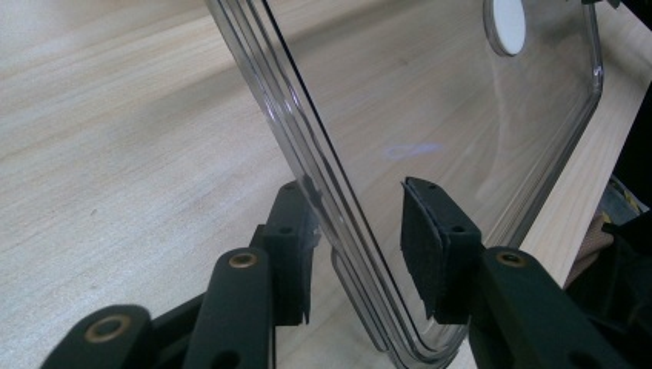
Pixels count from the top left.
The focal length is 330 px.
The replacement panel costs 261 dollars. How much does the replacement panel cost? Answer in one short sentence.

The replacement panel costs 261 dollars.

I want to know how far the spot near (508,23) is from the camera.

26.3 cm

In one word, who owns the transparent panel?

Unknown

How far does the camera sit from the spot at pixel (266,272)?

6.3 cm

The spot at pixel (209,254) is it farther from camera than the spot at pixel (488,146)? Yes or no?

no

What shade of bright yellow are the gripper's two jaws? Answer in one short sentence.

The gripper's jaws are not yellow; they are black.

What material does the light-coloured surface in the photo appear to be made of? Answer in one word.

Wood

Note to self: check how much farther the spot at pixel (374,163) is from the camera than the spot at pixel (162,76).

2.5 cm

